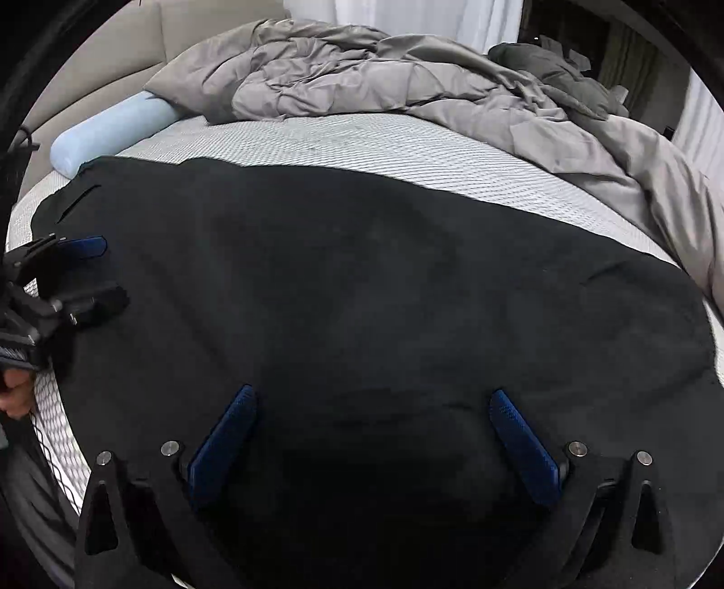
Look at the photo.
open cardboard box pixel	can't see any open cardboard box
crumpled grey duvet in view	yep
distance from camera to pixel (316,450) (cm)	10
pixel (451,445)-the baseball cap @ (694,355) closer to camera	can't see any baseball cap
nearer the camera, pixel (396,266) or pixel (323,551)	pixel (323,551)
